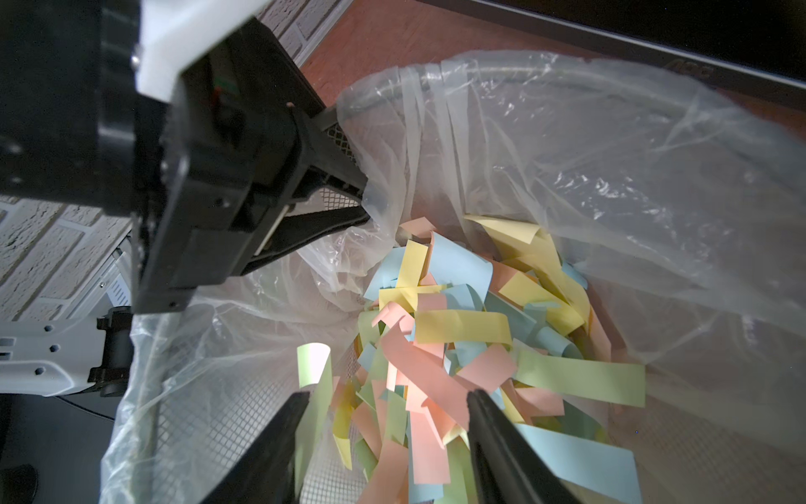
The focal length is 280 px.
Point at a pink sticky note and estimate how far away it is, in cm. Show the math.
Position in the image: (429, 454)
Edges: (411, 449), (444, 446)
Size in pixels = √((444 − 411)² + (449 − 446)²) = 33 px
Physical size ≈ 1.8 cm
Distance from the camera = focal length × physical size ÷ size in pixels = 280 × 1.8 ÷ 33 = 15.3 cm
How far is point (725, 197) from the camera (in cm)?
8.3
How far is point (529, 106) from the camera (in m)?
0.106
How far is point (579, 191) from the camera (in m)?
0.122
